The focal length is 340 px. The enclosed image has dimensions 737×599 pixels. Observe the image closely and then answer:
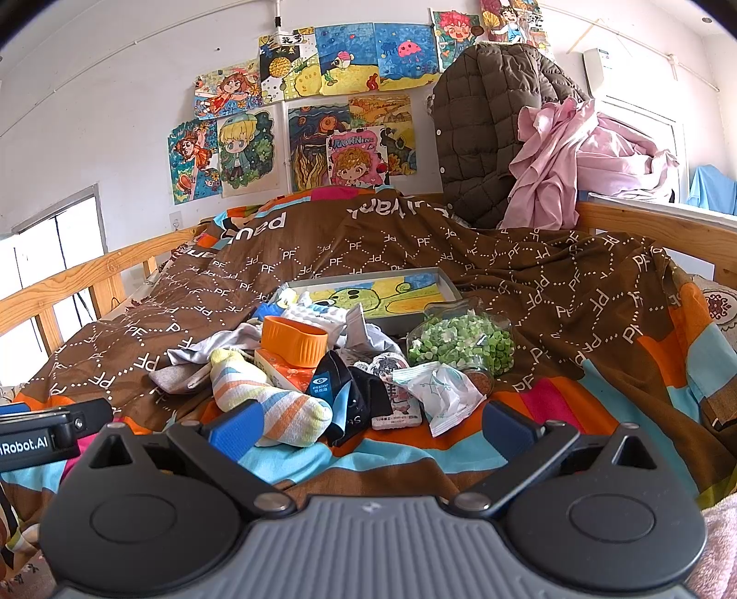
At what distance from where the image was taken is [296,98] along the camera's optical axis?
1.181 meters

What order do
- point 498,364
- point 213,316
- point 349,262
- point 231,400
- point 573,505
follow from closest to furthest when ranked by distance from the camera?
point 573,505, point 231,400, point 498,364, point 213,316, point 349,262

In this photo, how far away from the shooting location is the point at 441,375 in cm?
34.6

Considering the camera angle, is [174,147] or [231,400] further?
[174,147]

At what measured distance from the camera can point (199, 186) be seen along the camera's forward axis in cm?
127.9

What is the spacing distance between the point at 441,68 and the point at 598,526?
160.8 cm

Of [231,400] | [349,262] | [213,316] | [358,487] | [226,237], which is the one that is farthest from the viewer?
[226,237]

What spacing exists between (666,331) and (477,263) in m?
0.481

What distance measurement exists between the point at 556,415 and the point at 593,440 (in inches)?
10.13

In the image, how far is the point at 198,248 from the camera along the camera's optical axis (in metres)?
0.989

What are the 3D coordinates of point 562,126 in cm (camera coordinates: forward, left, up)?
(64.7, -46.7, 47.8)

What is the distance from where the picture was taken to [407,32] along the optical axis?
1093 millimetres

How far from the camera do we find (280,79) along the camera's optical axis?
114.2 centimetres

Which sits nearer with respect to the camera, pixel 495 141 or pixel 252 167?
pixel 495 141

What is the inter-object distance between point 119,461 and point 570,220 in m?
0.775

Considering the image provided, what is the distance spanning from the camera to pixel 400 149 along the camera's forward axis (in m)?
1.293

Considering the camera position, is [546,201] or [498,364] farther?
[546,201]

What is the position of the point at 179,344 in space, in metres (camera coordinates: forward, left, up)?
(0.450, 0.287, -0.037)

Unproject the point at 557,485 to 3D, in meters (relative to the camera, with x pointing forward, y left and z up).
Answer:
(0.056, -0.037, -0.033)

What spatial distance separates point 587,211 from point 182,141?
1.543 metres

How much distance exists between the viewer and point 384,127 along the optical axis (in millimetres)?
1255

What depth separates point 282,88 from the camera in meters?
1.158

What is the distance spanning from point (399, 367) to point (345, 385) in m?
0.083
